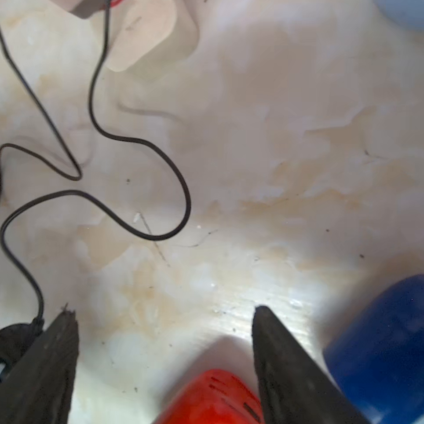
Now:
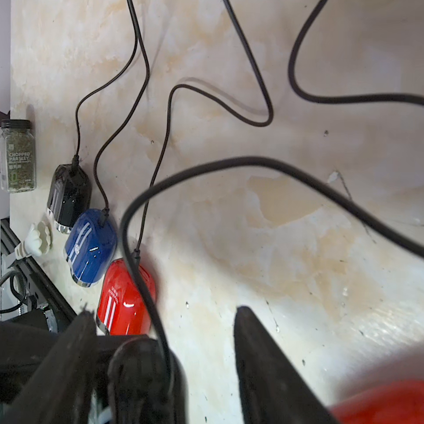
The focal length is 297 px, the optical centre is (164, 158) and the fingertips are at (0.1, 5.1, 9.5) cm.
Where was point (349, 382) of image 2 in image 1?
[167, 391]
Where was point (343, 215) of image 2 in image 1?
[146, 247]
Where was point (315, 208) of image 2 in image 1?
[128, 245]
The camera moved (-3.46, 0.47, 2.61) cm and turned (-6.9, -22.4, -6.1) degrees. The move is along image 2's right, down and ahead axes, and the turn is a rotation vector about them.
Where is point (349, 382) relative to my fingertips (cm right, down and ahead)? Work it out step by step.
In image 1: (167, 391)
Lens distortion: small
Without the rotation = (167, 391) rotated by (6.9, 22.4, 6.1) degrees = (261, 356)
Shift in x = 261 - 349 = -88 px
Pixels from centre = 261 - 164 = 97 px
Depth = (focal length * move right - pixels from centre * move ahead) / shift = (297 * (-3.46) - 97 * 2.61) / (-88) = (-1027.62 - 253.17) / (-88) = -1280.79 / (-88) = 14.6 cm
Right of the camera ≈ 9.2 cm
Down from the camera ≈ 10.3 cm
From the fingertips = (right, down, depth) - fingertips = (9.2, 10.3, 14.6) - (0.1, 5.1, 9.5) = (9.1, 5.2, 5.1) cm
Is that point where the fingertips would close? no
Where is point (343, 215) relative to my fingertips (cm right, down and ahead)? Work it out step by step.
In image 1: (146, 247)
Lens distortion: small
Without the rotation = (146, 247) rotated by (6.9, 22.4, 6.1) degrees = (257, 216)
Shift in x = 257 - 343 = -86 px
Pixels from centre = 257 - 164 = 93 px
Depth = (focal length * move right - pixels from centre * move ahead) / shift = (297 * (-3.46) - 93 * 2.61) / (-86) = (-1027.62 - 242.73) / (-86) = -1270.35 / (-86) = 14.8 cm
Right of the camera ≈ 9.0 cm
Down from the camera ≈ 2.6 cm
From the fingertips = (right, down, depth) - fingertips = (9.0, 2.6, 14.8) - (0.1, 5.1, 9.5) = (8.9, -2.5, 5.3) cm
Is that point where the fingertips would close? no
